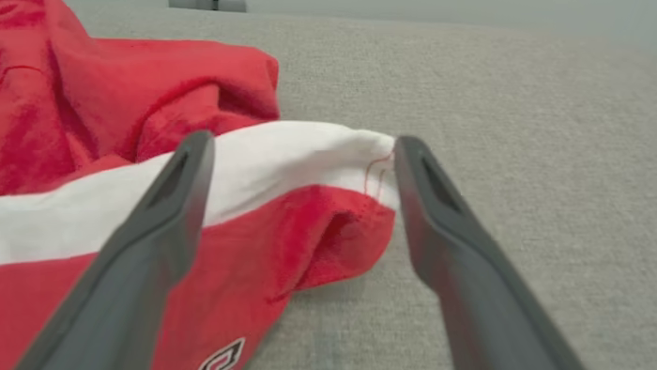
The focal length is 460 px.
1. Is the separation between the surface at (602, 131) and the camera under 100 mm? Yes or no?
No
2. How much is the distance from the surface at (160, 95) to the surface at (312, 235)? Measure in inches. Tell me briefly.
The real-world distance between the surface at (160, 95) and the surface at (312, 235) is approximately 2.9 in.
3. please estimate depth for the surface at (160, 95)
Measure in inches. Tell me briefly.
The surface at (160, 95) sits 6.2 in from the camera.
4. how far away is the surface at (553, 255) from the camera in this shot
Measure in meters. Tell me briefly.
The surface at (553, 255) is at a depth of 0.201 m.
